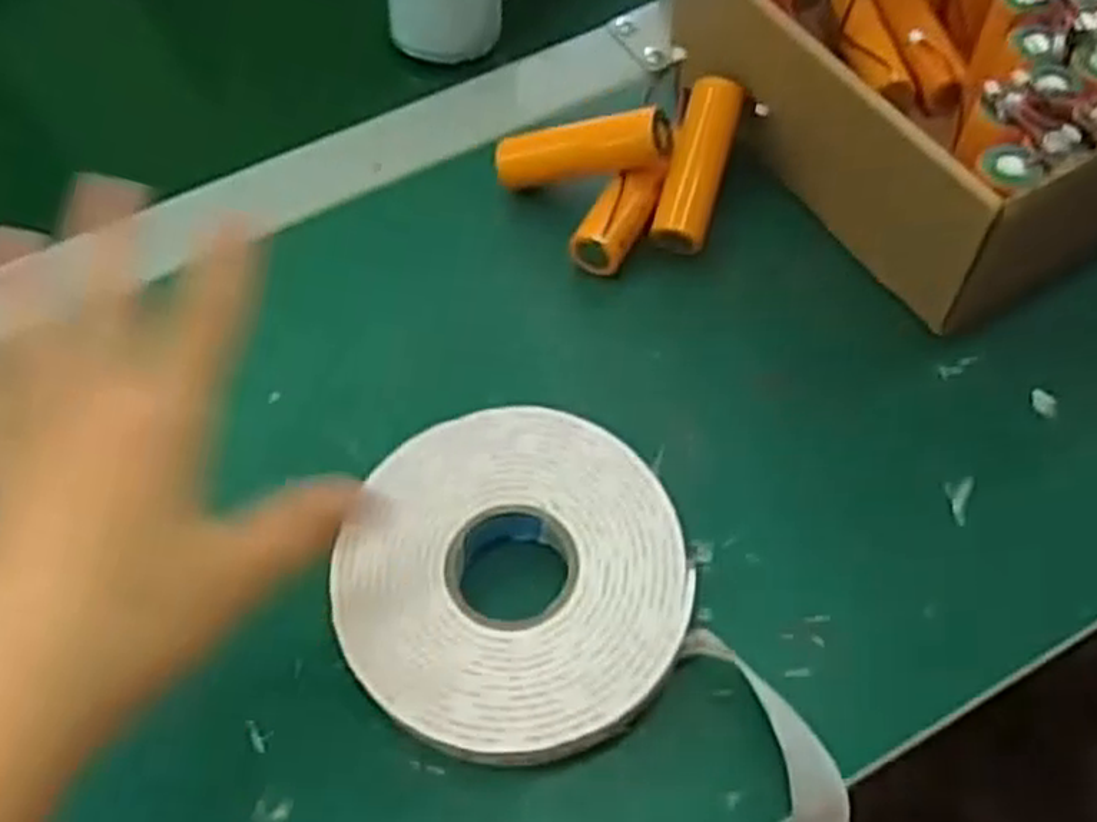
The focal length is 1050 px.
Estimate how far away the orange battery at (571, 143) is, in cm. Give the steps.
Edge pixels: (494, 168), (671, 133)
Real size ≈ 7.2 cm
Size in pixels = √((671 − 494)² + (168 − 133)²) = 180 px
Distance from the camera = focal length × real size / size in pixels = 1050 × 7.2 / 180 = 42.0 cm
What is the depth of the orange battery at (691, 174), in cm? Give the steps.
Edge pixels: (723, 76), (673, 249)
Real size ≈ 7.4 cm
Size in pixels = √((723 − 673)² + (249 − 76)²) = 180 px
Distance from the camera = focal length × real size / size in pixels = 1050 × 7.4 / 180 = 43.2 cm
